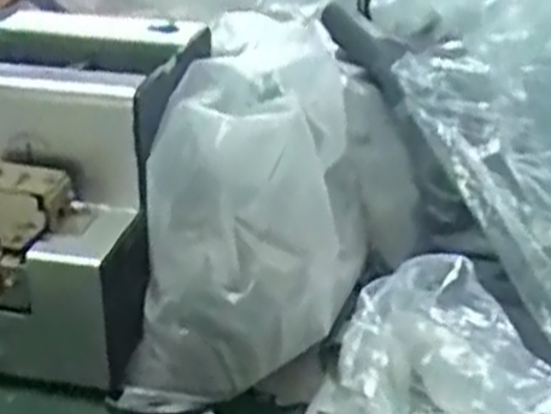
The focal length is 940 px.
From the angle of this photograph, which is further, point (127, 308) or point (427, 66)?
point (427, 66)

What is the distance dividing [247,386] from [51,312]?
0.105 meters

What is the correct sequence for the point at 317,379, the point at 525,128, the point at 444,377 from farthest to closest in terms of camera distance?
the point at 525,128, the point at 317,379, the point at 444,377

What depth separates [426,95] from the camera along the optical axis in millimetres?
590

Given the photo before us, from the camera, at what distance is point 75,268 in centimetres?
45.9

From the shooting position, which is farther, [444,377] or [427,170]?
[427,170]

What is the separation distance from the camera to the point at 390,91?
2.046 ft

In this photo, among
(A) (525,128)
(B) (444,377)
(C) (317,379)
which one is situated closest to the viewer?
(B) (444,377)

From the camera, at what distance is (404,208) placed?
59.7 cm

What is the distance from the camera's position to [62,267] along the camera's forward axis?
46.1 cm

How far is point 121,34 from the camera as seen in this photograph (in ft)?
1.890

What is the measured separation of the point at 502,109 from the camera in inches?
24.31

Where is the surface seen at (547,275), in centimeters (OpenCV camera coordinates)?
(15.5, 3.9, 52.9)

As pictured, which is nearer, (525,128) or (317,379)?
(317,379)

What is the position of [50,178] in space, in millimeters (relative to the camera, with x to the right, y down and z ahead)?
(-116, -15, 485)

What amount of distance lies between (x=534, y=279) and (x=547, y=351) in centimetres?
5.0

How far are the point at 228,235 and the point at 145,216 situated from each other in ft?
0.175

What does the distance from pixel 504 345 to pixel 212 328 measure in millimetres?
139

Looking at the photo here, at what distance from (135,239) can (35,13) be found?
200 mm

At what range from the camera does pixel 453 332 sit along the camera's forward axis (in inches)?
17.76

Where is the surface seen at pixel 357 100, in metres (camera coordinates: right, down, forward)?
(0.054, -0.070, 0.620)

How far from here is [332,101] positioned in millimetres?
568

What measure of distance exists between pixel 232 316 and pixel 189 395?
0.047 metres
